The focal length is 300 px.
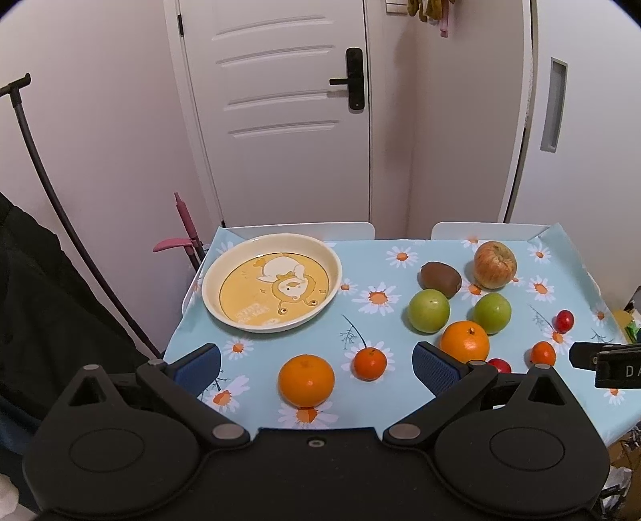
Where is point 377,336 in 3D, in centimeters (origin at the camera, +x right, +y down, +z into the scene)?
(7.5, 7.3, 36.8)

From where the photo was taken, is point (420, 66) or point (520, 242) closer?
point (520, 242)

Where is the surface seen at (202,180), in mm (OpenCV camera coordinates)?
(-566, -483, 1340)

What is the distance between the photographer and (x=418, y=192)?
1.203 metres

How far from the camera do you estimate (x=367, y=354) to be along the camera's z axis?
0.317m

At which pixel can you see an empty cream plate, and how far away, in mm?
(272, 282), 449 mm

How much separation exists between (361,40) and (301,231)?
3.169 ft

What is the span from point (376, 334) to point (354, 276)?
0.115 m

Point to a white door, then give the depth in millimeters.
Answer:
[280,112], 1130 millimeters

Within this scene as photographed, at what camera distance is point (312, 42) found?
0.917 meters

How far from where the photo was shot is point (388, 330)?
374mm

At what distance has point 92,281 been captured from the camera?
66.9 cm

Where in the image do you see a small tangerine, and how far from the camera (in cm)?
(369,362), 31.1 cm

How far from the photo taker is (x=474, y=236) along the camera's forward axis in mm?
496

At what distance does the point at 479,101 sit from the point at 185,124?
1184mm

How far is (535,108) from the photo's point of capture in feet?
1.239

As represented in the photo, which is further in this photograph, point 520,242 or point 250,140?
point 250,140

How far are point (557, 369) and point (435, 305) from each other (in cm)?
20.5

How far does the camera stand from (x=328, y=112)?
1.123 metres

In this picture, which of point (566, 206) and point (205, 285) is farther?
point (566, 206)

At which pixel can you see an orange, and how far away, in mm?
(306,380), 286 mm
